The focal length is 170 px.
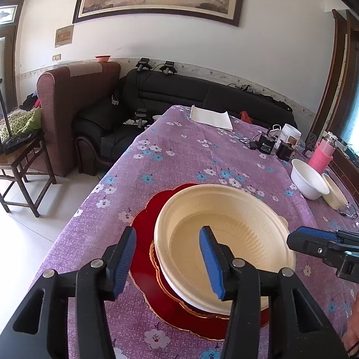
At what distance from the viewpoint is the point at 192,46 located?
4.408 ft

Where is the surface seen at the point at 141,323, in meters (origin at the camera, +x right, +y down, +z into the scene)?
(-0.035, 0.142, 0.119)

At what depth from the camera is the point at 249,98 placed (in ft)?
4.67

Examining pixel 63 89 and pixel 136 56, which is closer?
pixel 63 89

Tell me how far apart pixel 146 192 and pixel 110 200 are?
61mm

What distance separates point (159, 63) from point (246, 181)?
1.66 metres

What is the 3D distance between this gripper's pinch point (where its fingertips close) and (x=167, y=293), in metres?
0.06

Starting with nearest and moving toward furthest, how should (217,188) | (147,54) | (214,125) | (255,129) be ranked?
(217,188) < (214,125) < (255,129) < (147,54)

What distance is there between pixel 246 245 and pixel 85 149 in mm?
1379

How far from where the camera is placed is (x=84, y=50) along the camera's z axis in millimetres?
1365

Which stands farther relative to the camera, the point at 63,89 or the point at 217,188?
the point at 63,89

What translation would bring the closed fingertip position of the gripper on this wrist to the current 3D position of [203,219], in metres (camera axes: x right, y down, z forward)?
(0.035, 0.005, 0.055)

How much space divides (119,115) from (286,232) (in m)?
1.43

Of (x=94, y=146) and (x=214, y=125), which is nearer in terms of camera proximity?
(x=214, y=125)

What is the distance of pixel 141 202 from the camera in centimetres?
25.1

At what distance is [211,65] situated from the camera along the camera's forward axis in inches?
56.80

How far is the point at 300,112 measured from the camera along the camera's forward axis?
5.059ft

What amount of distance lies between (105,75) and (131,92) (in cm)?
31.4

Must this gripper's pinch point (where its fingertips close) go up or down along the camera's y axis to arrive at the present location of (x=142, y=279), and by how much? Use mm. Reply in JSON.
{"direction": "down", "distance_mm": 51}

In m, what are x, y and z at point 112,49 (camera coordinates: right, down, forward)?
(-0.711, -1.481, 1.386)

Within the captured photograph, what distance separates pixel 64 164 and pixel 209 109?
4.488 ft

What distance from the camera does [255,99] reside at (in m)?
1.43

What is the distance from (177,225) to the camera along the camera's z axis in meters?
0.16

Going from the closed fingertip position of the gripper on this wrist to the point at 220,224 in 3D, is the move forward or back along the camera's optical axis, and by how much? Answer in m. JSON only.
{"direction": "forward", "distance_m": 0.060}

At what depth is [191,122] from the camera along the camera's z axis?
59.7 centimetres

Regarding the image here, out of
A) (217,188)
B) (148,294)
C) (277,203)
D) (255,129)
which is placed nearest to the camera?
(148,294)

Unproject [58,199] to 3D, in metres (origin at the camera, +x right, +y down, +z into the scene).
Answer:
(-0.938, 0.153, 1.068)
